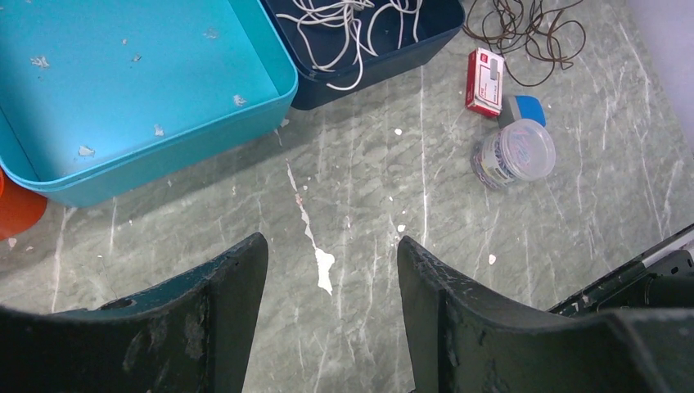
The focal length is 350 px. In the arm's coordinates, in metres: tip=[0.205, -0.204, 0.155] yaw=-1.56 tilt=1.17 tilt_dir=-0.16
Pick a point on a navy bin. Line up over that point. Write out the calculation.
Navy bin: pixel (403, 57)
Going straight down, the gripper lands at: (270, 262)
Offset right in the picture: about 0.099 m
Offset up in the picture: about 0.182 m
Picture right, in the arm's axes = (cos(yaw), sin(yaw)) = (cos(-1.56), sin(-1.56)) = (0.011, -1.000)
Picture up, in the arm's axes = (-sin(yaw), cos(yaw)) = (1.000, 0.011)
Move = offset right * picture right + offset up * picture up = 0.099 * (0.011, -1.000) + 0.182 * (1.000, 0.011) = (0.183, -0.097) m
Goal = tip + move = (0.205, -0.204) + (0.183, -0.097) = (0.388, -0.301) m
Distance to move = sqrt(0.183^2 + (-0.097)^2) = 0.207 m
Lined up before moving (within 0.02 m)? 0.207 >= 0.02, so no
